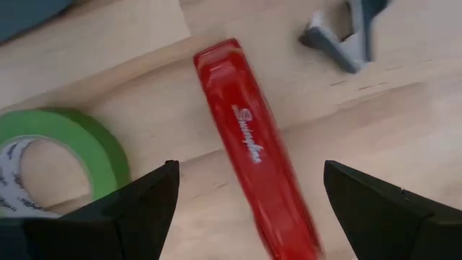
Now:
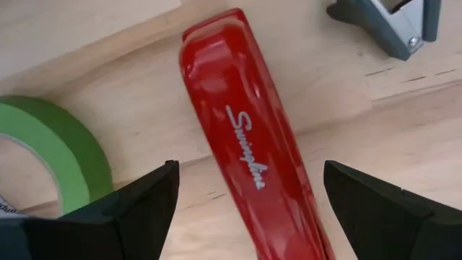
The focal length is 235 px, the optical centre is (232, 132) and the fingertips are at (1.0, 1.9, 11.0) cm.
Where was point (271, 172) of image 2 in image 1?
[266, 152]
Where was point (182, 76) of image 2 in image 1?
[201, 87]
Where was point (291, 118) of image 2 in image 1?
[277, 119]
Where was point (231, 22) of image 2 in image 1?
[233, 49]
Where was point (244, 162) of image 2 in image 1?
[245, 143]
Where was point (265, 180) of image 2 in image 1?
[261, 157]
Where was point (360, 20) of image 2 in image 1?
[322, 46]
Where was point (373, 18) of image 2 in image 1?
[331, 45]
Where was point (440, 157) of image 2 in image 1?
[389, 146]
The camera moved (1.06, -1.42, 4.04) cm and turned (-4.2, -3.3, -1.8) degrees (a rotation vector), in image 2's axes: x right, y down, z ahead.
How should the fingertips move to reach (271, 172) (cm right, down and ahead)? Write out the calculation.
Same point in image 1: (266, 152)
Lens distortion: small
With the camera's turn undone = (266, 152) rotated by (4.2, 3.3, 1.8) degrees = (279, 136)
Parallax in y = 136 − 172 = -36 px
Pixels from centre = 136 − 132 = 4 px
Depth = (focal length × move down − pixels from centre × move ahead) ÷ parallax = (235 × (-1.42) − 4 × 4.04) ÷ (-36) = (-333.7 − 16.16) ÷ (-36) = -349.86 ÷ (-36) = 9.7 cm
Right of the camera = (x − centre x) × depth ÷ focal length = (271 − 232) × 9.7 ÷ 235 = 1.6 cm
Down from the camera = (y − centre y) × depth ÷ focal length = (172 − 132) × 9.7 ÷ 235 = 1.7 cm
Offset = (right, down, depth) − fingertips = (1.6, 1.7, 9.7) − (1.0, 1.9, 11.0) = (0.6, -0.2, -1.3) cm
Between the fingers? yes
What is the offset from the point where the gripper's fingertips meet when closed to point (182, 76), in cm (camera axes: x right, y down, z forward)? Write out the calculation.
Same point in image 1: (201, 87)
Lens distortion: small
With the camera's turn undone = (201, 87) rotated by (4.2, 3.3, 1.8) degrees = (216, 68)
Parallax in x = 216 − 182 = 34 px
Pixels from centre = 216 − 232 = -16 px
Depth = (focal length × move right − pixels from centre × move ahead) ÷ parallax = (235 × 1.06 − (-16) × 4.04) ÷ 34 = (249.1 − (-64.64)) ÷ 34 = 313.74 ÷ 34 = 9.2 cm
Right of the camera = (x − centre x) × depth ÷ focal length = (182 − 232) × 9.2 ÷ 235 = -2.0 cm
Down from the camera = (y − centre y) × depth ÷ focal length = (76 − 132) × 9.2 ÷ 235 = -2.2 cm
Offset = (right, down, depth) − fingertips = (-2.0, -2.2, 9.2) − (1.0, 1.9, 11.0) = (-3.0, -4.1, -1.8) cm
Between the fingers? no
